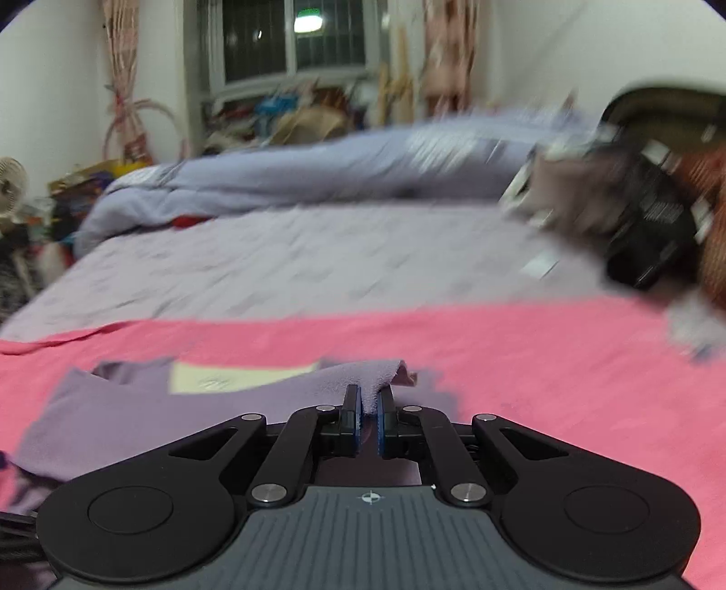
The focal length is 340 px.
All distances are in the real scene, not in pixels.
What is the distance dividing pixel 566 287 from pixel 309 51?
2.928 meters

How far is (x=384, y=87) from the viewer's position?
1.818 meters

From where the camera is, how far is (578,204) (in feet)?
1.945

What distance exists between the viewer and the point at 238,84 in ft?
7.287

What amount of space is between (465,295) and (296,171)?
0.573 m

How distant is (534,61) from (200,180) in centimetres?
191.2

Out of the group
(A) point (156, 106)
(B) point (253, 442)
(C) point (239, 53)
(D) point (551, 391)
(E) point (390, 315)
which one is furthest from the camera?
(C) point (239, 53)

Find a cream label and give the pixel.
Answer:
(227,379)

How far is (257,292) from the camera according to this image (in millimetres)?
450

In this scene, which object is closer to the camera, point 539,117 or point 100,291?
point 100,291

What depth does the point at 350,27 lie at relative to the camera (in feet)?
7.046

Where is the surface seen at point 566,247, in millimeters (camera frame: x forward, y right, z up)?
(569, 378, 129)

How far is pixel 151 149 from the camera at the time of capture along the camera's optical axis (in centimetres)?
179.7

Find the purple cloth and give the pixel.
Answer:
[363,374]

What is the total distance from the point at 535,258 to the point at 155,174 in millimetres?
974

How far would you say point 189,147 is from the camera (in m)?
1.875

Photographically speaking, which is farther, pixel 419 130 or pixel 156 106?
pixel 156 106

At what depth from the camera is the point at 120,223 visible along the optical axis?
732 millimetres

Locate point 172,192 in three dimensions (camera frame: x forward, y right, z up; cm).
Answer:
(76.0, -53.0, 32.7)
